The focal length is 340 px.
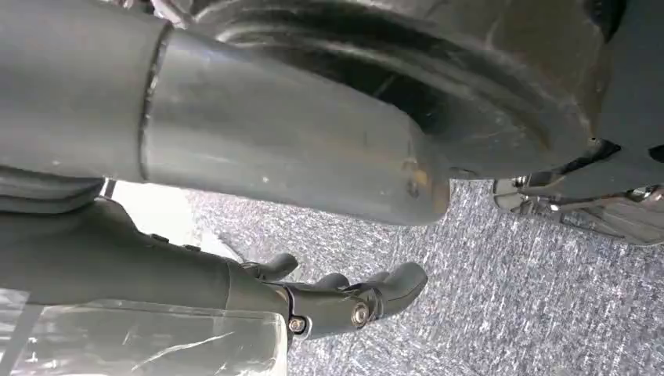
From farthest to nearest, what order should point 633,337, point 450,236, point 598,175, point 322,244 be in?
point 322,244 → point 450,236 → point 633,337 → point 598,175

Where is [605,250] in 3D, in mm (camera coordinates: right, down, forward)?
(285, 62, 350)

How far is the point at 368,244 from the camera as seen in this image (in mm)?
539

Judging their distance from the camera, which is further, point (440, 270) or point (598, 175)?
point (440, 270)

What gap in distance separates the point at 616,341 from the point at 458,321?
0.158 m

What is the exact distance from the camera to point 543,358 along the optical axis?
1.218ft

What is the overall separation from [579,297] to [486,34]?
16.40 inches

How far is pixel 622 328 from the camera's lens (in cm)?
33.3

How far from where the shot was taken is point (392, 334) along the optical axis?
491mm

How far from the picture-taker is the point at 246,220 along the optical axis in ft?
2.471

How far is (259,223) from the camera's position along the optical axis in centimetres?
72.3

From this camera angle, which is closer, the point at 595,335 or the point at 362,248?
the point at 595,335

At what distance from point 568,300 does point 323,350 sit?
0.370 meters

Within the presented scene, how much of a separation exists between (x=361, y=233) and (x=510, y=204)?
0.227 metres

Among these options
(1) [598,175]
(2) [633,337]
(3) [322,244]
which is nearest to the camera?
(1) [598,175]

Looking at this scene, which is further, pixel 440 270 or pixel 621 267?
pixel 440 270

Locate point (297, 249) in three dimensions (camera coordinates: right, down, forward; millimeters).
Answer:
(-65, 111, 638)

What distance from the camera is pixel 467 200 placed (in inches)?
17.65

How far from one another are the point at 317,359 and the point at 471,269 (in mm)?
308

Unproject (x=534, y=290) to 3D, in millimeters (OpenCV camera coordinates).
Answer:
(232, 115, 386)

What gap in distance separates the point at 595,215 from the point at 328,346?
422mm

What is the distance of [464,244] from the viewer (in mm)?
444

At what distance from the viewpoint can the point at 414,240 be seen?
49.0cm
